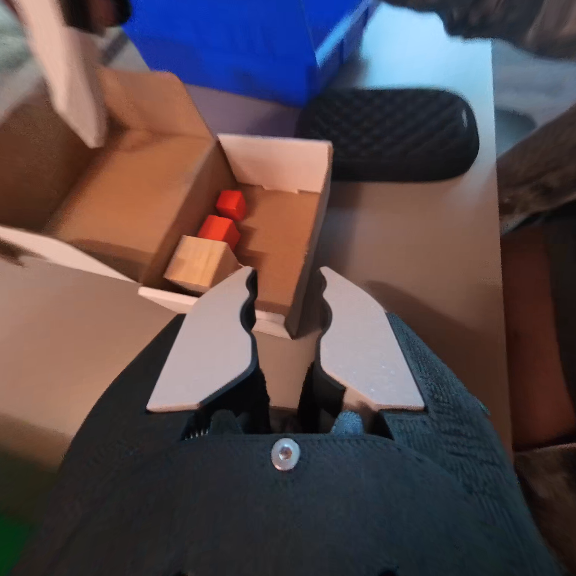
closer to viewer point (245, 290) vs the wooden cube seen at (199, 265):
point (245, 290)
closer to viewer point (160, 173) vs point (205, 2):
point (160, 173)
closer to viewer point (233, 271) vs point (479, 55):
point (233, 271)
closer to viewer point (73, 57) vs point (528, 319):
point (73, 57)
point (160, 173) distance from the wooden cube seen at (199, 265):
0.09 m
